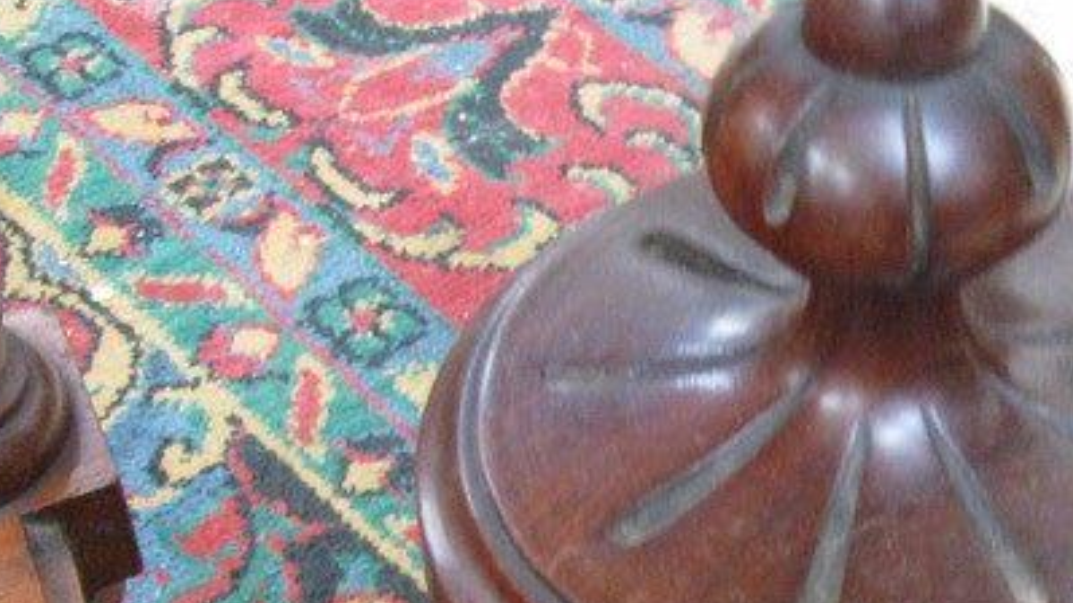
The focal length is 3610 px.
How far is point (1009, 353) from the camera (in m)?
0.578
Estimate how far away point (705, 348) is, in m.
0.583
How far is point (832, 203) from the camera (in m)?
0.531
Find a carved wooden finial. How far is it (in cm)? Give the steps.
Pixel: (891, 119)
Edges: (705, 157), (1063, 87)
Span in the image = sqrt((1063 - 705)^2 + (157 - 87)^2) = 365 px
True span ≈ 5.4 cm
Depth = focal length * true span / span in the image = 3610 * 5.4 / 365 = 53.4 cm
